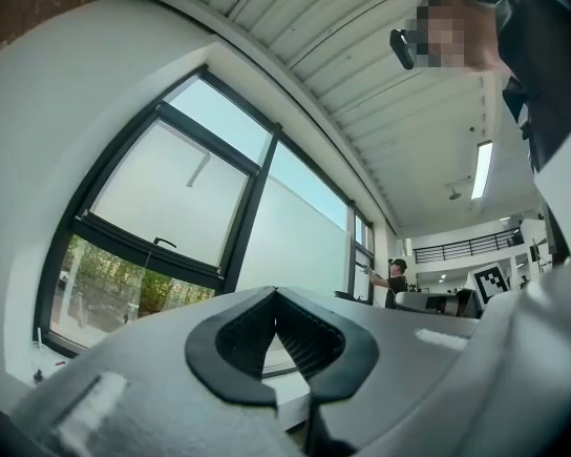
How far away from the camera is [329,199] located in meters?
2.061

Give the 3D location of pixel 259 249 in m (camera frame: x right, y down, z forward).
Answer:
(-0.184, 0.154, 1.130)

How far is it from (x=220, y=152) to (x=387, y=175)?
235.9cm

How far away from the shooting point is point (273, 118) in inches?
52.08

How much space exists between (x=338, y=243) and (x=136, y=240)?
1982 millimetres

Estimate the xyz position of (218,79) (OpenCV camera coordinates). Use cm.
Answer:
(-57.4, -131.2, 95.9)

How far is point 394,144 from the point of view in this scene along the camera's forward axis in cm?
161.1

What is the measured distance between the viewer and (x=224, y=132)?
41.76 inches

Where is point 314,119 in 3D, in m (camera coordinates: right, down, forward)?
(0.311, -1.091, 1.364)

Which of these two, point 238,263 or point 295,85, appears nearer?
point 238,263

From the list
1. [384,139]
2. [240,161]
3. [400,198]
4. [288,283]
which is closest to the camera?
[240,161]

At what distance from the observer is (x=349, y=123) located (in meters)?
1.510

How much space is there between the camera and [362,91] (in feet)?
3.744

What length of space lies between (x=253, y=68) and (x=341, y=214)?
206.2 centimetres

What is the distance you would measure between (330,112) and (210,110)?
1.244 metres

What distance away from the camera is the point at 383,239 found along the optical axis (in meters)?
2.690

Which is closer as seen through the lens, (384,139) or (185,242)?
(185,242)

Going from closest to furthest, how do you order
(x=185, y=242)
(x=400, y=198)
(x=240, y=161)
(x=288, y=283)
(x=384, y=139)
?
(x=185, y=242) → (x=240, y=161) → (x=288, y=283) → (x=384, y=139) → (x=400, y=198)

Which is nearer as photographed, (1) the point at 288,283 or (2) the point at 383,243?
(1) the point at 288,283

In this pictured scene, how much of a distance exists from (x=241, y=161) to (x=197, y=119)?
1.631 feet

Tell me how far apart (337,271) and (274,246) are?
1039 mm

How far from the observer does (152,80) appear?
16.35 inches

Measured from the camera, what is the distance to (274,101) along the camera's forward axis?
1156 mm
